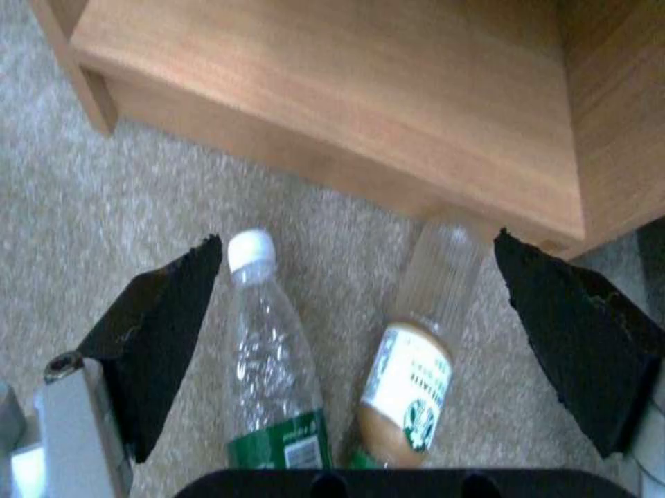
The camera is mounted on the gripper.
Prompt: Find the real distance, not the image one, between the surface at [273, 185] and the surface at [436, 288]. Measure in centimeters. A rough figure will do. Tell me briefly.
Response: Best guess: 15 cm.

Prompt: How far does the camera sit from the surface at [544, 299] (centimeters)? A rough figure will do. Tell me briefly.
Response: It's about 10 cm away.

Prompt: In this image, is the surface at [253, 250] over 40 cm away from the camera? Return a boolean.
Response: False

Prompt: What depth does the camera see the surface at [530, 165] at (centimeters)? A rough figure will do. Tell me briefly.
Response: 27 cm.

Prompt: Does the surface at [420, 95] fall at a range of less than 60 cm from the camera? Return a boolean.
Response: True

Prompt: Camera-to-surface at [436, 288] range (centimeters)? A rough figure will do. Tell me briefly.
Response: That's 26 cm.

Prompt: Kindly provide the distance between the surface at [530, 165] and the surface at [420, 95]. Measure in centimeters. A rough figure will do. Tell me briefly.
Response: 10 cm

